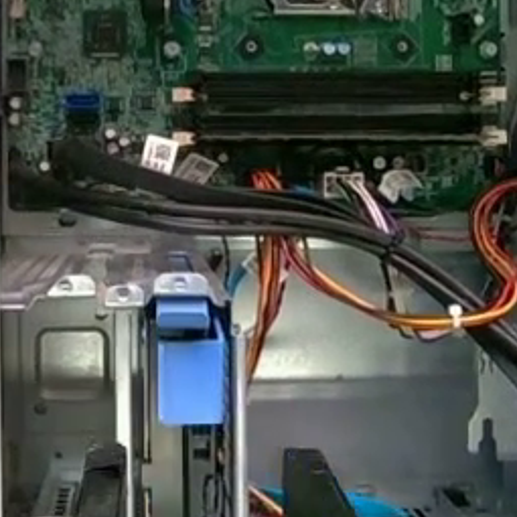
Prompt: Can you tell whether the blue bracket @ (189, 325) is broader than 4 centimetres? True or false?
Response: False

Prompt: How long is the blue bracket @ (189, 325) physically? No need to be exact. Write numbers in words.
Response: Four centimetres

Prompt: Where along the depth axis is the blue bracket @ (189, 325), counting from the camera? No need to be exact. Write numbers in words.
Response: Twenty-five centimetres

